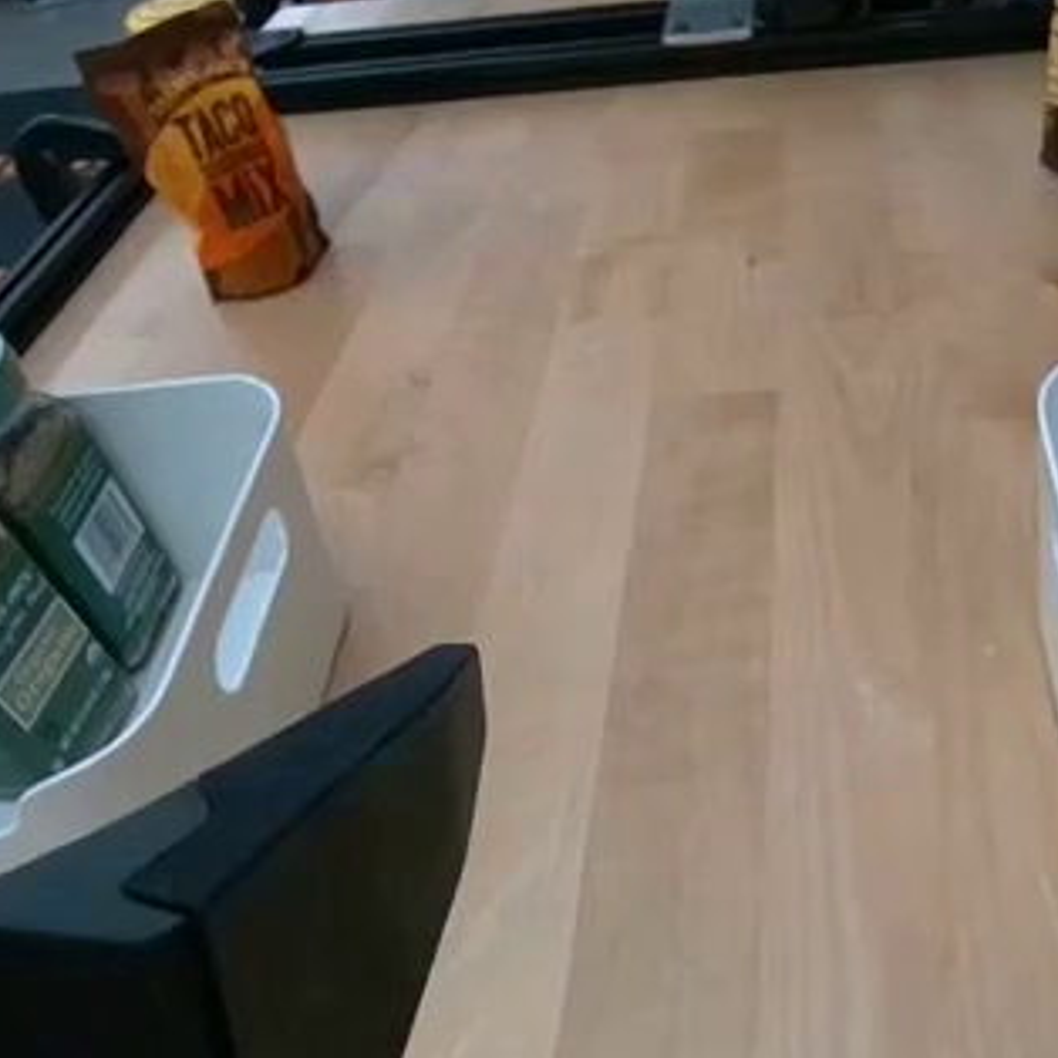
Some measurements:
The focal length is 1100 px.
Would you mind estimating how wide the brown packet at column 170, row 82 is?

Around 5.8 centimeters across.

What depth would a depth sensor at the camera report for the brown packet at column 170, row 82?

The brown packet at column 170, row 82 sits about 44.8 centimeters away.

